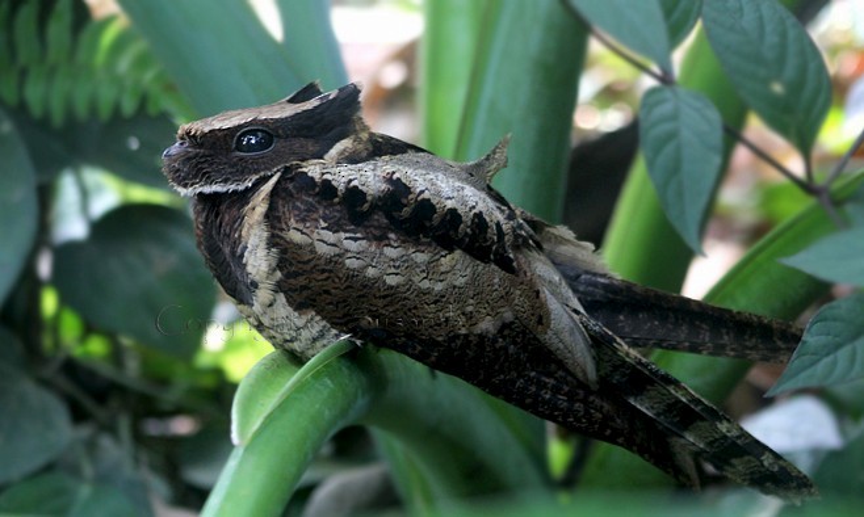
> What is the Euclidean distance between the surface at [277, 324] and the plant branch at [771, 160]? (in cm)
Between the surface at [277, 324] and the plant branch at [771, 160], the distance is 26.8 centimeters.
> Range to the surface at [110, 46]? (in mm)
The distance between the lens and the surface at [110, 46] is 993 millimeters.
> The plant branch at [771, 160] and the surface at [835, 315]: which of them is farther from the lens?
Out of the plant branch at [771, 160] and the surface at [835, 315], the one further from the camera is the plant branch at [771, 160].
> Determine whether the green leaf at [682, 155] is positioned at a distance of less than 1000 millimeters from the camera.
Yes.
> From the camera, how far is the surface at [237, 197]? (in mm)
Measured from the camera, the surface at [237, 197] is 692 millimeters away.
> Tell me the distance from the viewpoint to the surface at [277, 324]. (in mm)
The surface at [277, 324] sits 698 millimeters from the camera.
